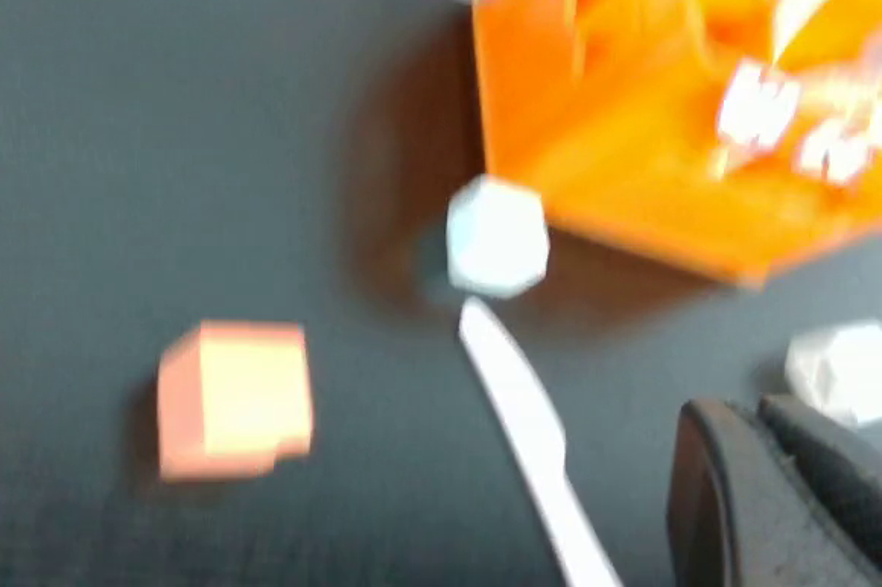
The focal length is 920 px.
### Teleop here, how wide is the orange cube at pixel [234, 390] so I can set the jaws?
approx. 5 centimetres

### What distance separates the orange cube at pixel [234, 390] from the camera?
approx. 30 centimetres

